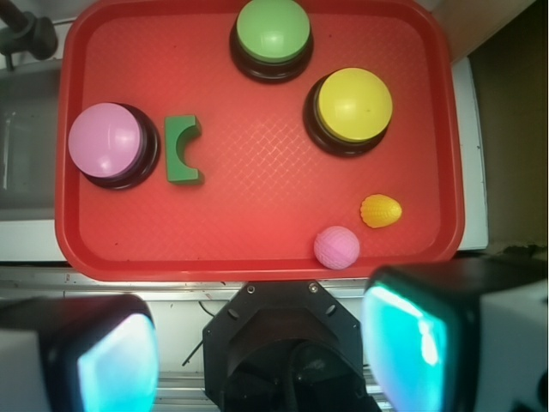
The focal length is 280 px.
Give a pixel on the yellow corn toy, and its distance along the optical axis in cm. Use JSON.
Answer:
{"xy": [380, 210], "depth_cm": 25.4}

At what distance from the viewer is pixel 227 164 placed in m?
0.287

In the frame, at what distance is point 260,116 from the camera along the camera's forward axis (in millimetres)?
290

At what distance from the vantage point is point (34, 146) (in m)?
0.298

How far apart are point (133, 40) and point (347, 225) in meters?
0.302

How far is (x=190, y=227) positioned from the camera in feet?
0.931

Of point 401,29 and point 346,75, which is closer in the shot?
point 346,75

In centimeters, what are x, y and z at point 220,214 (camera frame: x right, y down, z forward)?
(-4.1, 0.4, 28.4)

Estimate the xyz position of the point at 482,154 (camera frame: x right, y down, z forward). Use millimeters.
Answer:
(252, -63, 304)

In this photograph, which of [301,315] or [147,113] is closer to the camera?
[301,315]

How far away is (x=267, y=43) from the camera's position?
0.261 metres

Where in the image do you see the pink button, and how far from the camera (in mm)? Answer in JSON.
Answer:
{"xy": [105, 141], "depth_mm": 251}

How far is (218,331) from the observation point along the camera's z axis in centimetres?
26.3

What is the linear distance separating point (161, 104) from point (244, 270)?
0.625 feet

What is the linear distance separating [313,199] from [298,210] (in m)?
0.019

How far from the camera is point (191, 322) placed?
28.7 centimetres

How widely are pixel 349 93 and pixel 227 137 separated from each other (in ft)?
0.405

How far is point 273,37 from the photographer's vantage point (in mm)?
260

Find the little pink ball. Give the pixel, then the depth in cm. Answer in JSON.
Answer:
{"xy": [337, 248], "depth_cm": 24.7}

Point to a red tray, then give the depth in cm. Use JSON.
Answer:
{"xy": [257, 250], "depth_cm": 28.3}

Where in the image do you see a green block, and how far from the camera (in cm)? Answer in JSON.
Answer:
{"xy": [182, 151], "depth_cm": 27.3}
